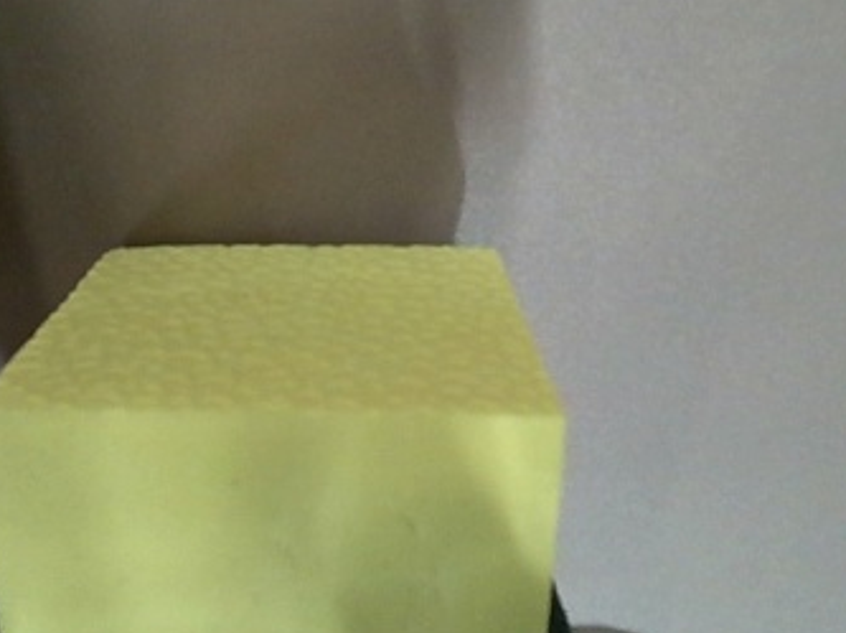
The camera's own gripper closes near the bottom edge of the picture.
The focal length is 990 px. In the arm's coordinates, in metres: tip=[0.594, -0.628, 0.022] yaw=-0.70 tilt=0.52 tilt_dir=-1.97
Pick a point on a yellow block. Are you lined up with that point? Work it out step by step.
Yellow block: pixel (270, 463)
Spot straight below the gripper: (279, 471)
Offset right in the image ≈ -0.003 m
Offset up in the image ≈ 0.067 m
Image right, in the arm's axes = (cos(yaw), sin(yaw)) = (cos(-0.70), sin(-0.70)) = (0.765, -0.644)
Image up, in the arm's axes = (-sin(yaw), cos(yaw)) = (0.644, 0.765)
Move = offset right × image right + offset up × image up = -0.003 × (0.765, -0.644) + 0.067 × (0.644, 0.765) = (0.041, 0.053) m
New position = tip + move = (0.594, -0.628) + (0.041, 0.053) = (0.635, -0.575) m
Length of the move = √(0.041² + 0.053²) = 0.067 m
Lined up (within 0.02 m)? 0.067 ≥ 0.02, so no
